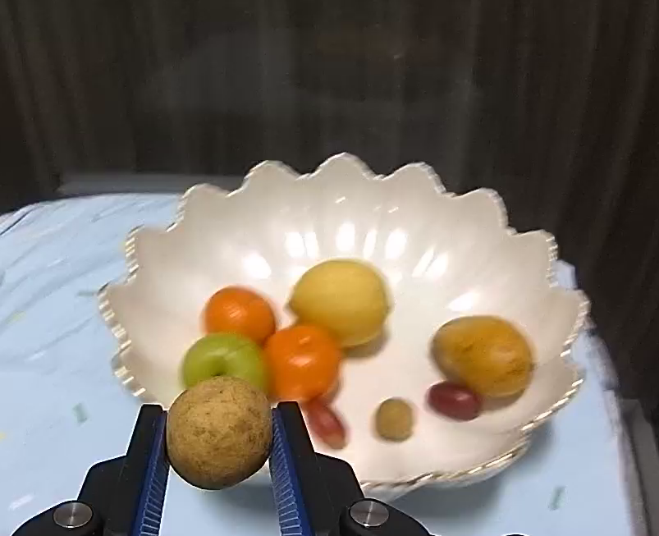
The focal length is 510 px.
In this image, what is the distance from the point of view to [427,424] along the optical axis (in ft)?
0.916

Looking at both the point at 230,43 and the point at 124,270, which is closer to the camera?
the point at 124,270

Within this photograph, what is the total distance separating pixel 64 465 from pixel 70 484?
1.4cm

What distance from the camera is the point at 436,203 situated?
385mm

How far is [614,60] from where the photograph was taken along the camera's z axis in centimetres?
47.3

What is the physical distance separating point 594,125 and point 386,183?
0.315 m

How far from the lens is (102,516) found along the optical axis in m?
0.073

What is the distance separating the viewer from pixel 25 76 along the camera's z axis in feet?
1.791

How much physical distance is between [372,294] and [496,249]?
11.2 cm

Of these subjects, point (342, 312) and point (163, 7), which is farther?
point (163, 7)

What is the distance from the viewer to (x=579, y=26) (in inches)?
18.07

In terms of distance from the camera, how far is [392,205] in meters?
0.396

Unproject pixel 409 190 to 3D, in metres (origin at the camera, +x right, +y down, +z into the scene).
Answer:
(0.064, -0.061, 0.394)

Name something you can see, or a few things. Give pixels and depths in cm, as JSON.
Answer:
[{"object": "tan round fruit", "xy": [221, 434], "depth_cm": 10.2}]

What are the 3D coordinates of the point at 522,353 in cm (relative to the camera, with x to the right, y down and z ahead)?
(10.8, 4.5, 26.4)

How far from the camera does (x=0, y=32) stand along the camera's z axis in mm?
506

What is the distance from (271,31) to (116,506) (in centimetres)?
52.4

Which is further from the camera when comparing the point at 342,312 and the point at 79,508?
the point at 342,312
